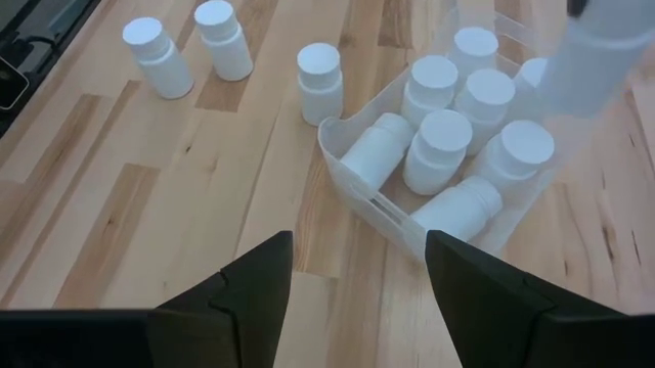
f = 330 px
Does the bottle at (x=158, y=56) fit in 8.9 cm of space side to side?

Yes.

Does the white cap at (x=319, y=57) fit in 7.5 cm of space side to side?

Yes.

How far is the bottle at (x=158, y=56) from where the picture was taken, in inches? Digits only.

12.0

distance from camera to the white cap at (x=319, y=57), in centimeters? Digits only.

27.3

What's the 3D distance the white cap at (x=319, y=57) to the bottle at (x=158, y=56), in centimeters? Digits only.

15.5

